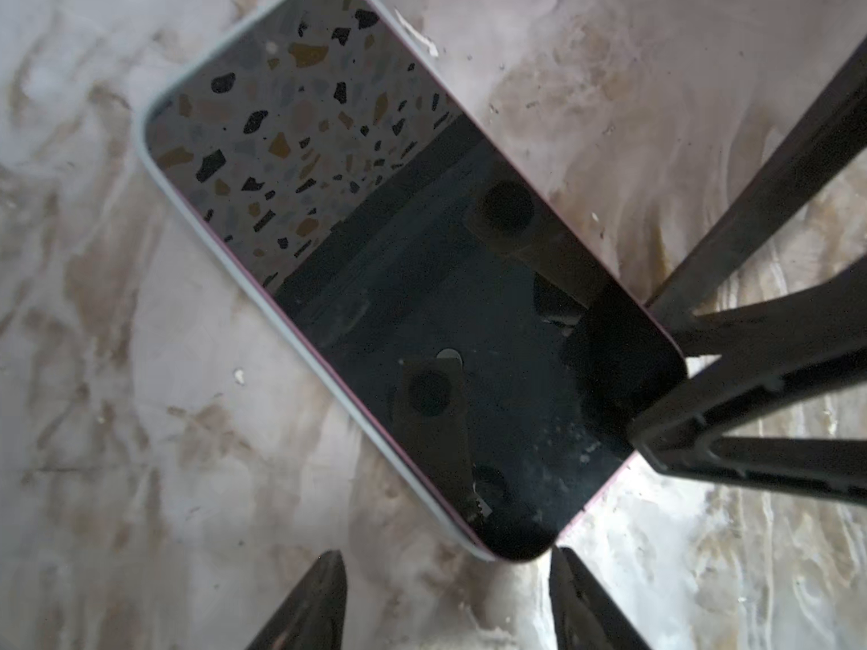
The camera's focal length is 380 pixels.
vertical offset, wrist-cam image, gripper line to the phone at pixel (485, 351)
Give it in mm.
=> 42 mm up
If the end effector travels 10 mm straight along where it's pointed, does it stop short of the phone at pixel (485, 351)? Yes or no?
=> Yes
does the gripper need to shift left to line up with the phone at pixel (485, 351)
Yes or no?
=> No
